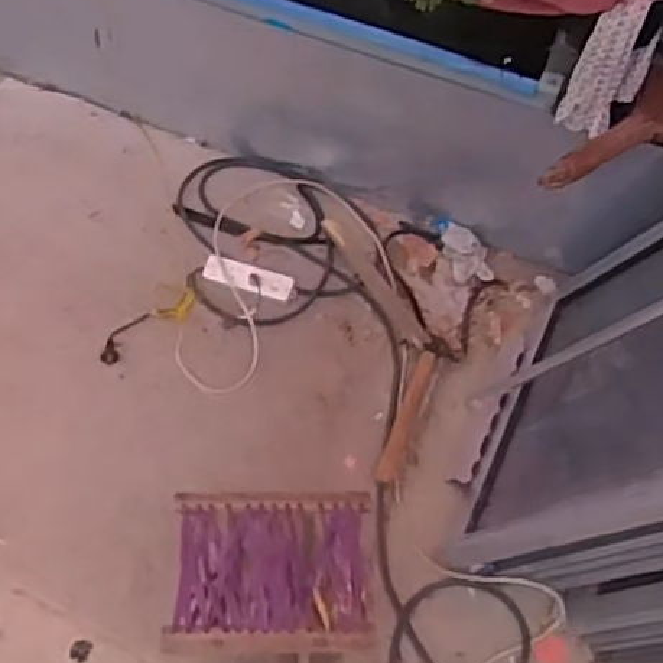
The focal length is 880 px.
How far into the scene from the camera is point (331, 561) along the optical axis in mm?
1297

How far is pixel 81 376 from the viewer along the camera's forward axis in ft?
5.480

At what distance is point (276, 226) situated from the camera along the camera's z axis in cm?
187.4

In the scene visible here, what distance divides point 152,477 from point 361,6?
1.177 metres

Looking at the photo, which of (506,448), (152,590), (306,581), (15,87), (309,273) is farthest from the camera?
(15,87)

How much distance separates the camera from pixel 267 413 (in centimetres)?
168.3

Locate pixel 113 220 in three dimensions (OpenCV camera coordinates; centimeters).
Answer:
(-47.3, -24.1, 188.2)

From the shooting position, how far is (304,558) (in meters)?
1.301

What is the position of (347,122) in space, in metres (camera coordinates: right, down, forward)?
(0.036, -0.468, 1.945)

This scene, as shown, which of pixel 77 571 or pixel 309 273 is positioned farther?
pixel 309 273

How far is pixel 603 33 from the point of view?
1410 mm

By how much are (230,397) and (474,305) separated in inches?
21.98

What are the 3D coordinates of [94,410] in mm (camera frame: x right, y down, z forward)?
(-440, 147, 1637)

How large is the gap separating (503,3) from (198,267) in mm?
802

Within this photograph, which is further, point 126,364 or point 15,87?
point 15,87

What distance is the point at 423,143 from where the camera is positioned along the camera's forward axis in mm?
1951

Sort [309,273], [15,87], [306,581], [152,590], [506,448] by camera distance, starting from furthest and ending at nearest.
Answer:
[15,87] > [309,273] > [506,448] > [152,590] > [306,581]

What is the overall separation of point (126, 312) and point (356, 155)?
621 millimetres

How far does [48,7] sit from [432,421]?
4.196ft

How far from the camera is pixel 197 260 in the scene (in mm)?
1825

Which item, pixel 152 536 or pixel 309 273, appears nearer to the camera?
pixel 152 536

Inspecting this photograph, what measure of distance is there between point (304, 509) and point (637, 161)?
1004 mm

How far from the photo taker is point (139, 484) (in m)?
1.587
